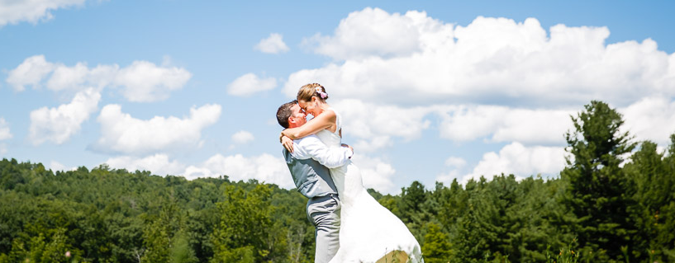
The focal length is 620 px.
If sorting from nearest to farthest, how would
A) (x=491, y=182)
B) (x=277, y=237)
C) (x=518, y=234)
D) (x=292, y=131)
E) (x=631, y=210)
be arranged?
(x=292, y=131) < (x=631, y=210) < (x=518, y=234) < (x=277, y=237) < (x=491, y=182)

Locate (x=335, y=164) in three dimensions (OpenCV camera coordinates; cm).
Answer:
(-3, 40, 749)

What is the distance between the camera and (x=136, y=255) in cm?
7487

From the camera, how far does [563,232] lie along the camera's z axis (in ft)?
124

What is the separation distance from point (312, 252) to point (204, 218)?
50.4ft

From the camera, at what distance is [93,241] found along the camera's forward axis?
231ft

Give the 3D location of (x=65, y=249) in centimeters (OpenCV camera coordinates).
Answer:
(-2568, 1116, 5814)

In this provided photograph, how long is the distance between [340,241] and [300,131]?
1422 millimetres

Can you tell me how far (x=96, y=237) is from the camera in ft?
236

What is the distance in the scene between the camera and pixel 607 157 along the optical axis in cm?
3634

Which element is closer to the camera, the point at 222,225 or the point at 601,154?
the point at 601,154

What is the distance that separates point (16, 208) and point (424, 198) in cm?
4904

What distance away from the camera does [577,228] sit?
3657cm

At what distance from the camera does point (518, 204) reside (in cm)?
5277

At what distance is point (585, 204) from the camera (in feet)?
120

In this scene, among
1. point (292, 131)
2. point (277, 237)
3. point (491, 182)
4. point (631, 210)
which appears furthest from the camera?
point (491, 182)

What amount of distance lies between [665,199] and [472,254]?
15.5 meters

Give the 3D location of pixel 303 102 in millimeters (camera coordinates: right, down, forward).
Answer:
(-432, -368, 7925)

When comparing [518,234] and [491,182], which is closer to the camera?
[518,234]

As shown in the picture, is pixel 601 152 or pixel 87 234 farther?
pixel 87 234

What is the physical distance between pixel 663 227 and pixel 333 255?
3870 centimetres

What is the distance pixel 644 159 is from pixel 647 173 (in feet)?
32.7

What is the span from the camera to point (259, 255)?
49.1 meters
